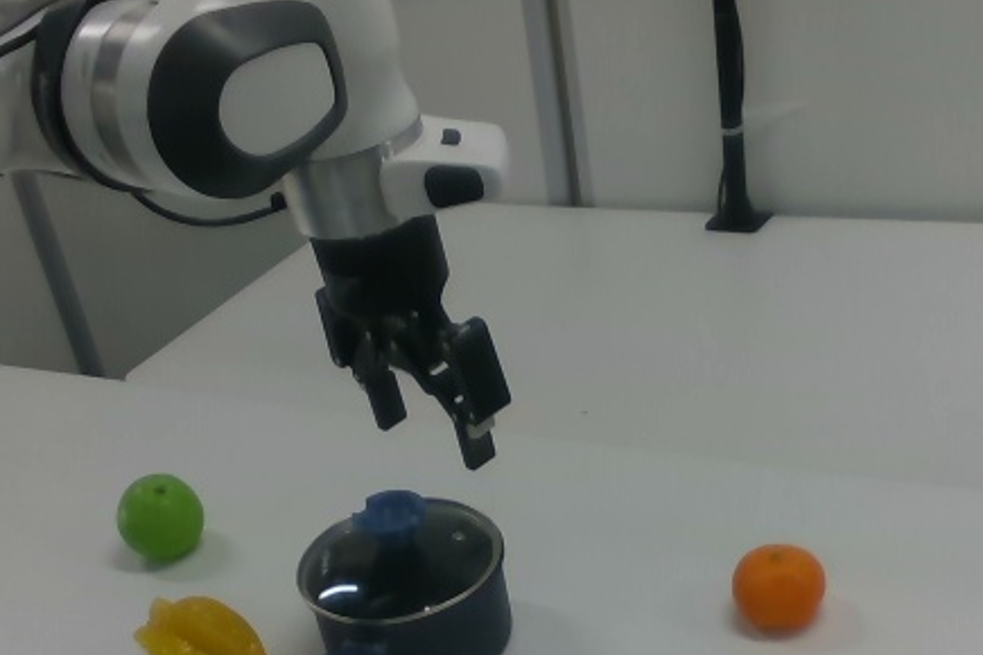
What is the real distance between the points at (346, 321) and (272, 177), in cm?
20.3
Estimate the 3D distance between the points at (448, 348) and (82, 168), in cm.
22.1
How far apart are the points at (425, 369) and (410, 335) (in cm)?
2.3
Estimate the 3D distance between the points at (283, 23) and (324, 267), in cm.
16.5
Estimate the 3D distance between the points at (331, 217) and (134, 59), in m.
0.15
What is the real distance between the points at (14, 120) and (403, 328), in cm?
24.3
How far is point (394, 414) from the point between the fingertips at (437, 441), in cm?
4.4
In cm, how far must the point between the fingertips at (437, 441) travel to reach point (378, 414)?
4.7
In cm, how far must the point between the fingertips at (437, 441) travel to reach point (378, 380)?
5.7
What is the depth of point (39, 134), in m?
0.71
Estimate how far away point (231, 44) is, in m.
0.65
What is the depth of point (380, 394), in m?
0.91
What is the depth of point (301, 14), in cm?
68.2
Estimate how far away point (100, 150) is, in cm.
69.0
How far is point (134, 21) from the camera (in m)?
0.67
